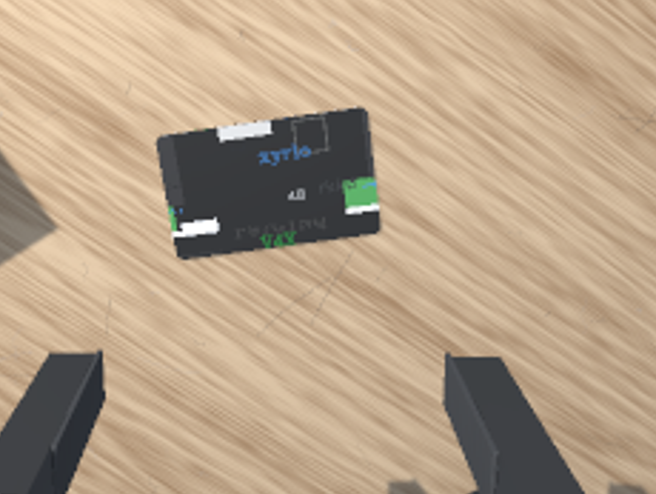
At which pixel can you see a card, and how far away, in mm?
(269,184), 275 mm

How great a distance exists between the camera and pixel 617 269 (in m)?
0.30

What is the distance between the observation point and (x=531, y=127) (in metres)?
0.28

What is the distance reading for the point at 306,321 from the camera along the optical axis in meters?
0.30

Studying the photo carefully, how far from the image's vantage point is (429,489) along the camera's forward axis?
338 mm

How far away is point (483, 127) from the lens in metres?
0.28

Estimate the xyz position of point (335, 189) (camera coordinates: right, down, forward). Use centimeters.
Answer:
(0.2, -2.4, 27.8)

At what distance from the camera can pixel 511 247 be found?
0.970ft

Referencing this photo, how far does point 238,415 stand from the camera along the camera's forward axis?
31.5 centimetres

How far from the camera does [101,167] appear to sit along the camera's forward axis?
0.872ft
